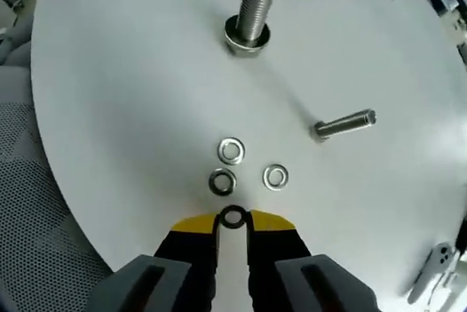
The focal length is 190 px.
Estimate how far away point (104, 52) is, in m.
0.140
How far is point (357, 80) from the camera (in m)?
0.148
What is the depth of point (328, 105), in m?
0.141
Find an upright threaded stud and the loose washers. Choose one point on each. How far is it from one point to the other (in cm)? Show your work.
Upright threaded stud: pixel (251, 10), depth ≈ 9.9 cm
Loose washers: pixel (230, 151), depth ≈ 13.2 cm
Gap across the image ≈ 9.0 cm
Depth gap = 13.2 − 9.9 = 3.3 cm
Distance = √(gap across the image² + depth gap²) = √(9.0² + 3.3²) = 9.6 cm
